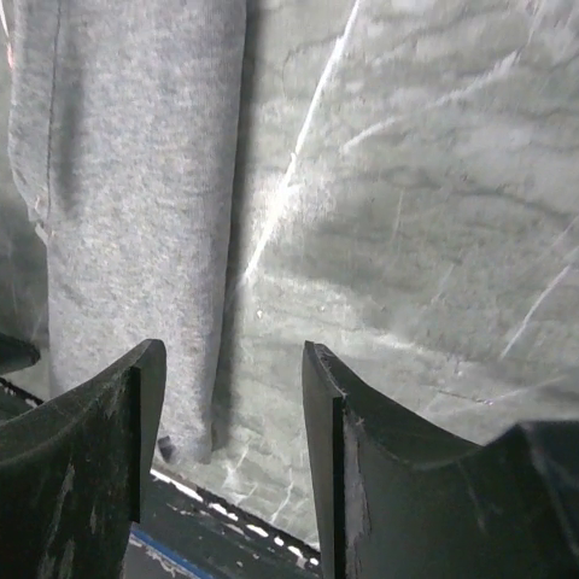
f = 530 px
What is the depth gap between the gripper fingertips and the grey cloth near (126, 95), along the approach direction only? About 8 cm
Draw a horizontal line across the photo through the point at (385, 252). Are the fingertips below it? Yes
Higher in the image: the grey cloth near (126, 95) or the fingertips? The grey cloth near (126, 95)
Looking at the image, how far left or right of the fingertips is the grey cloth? 4 cm left
